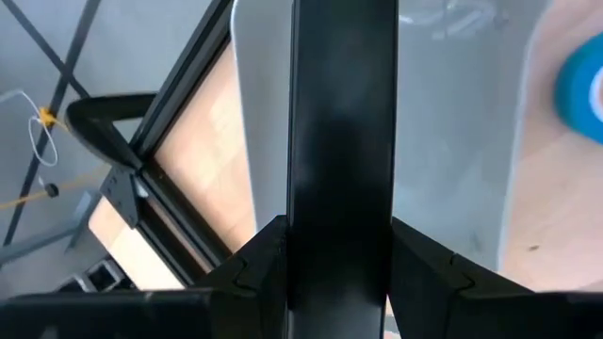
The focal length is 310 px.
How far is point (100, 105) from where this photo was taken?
31.0 cm

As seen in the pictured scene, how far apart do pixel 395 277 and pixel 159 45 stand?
5.015 feet

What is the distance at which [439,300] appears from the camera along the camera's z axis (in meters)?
0.065

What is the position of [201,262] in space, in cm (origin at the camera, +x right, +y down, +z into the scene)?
(-11.2, 9.7, 33.1)

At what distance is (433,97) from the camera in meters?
0.199

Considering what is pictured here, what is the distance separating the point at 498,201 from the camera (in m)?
0.204

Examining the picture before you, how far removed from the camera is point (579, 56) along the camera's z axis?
0.507 feet

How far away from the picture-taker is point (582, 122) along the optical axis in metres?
0.157

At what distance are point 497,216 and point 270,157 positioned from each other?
16.0 centimetres

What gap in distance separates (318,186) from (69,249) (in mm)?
2787

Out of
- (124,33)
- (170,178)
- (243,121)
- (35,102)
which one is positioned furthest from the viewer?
(35,102)

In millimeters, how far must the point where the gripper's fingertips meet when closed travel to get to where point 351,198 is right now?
27

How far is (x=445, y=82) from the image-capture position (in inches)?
7.62

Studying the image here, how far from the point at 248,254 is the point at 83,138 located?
0.966 ft

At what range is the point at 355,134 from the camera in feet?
0.278

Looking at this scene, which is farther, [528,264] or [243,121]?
[528,264]

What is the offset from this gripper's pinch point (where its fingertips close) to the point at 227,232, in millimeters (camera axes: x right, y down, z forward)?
(-89, 42, 204)

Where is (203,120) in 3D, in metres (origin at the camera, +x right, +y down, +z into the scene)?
(-0.092, -0.049, 0.281)

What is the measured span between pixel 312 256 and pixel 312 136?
34 millimetres

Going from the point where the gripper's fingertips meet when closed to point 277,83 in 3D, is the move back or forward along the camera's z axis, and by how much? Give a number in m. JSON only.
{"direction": "forward", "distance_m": 0.063}

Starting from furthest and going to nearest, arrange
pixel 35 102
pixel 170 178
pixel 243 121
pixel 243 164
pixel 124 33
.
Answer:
pixel 35 102, pixel 124 33, pixel 170 178, pixel 243 164, pixel 243 121

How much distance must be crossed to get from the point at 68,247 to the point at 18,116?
95.4 cm

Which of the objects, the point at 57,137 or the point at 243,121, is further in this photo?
the point at 57,137

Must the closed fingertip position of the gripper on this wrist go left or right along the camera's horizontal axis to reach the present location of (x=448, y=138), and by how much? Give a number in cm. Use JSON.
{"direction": "right", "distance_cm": 8.7}

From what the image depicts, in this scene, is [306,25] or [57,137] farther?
[57,137]

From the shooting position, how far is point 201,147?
293mm

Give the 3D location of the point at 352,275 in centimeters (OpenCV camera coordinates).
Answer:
(1.4, 2.9, 8.7)
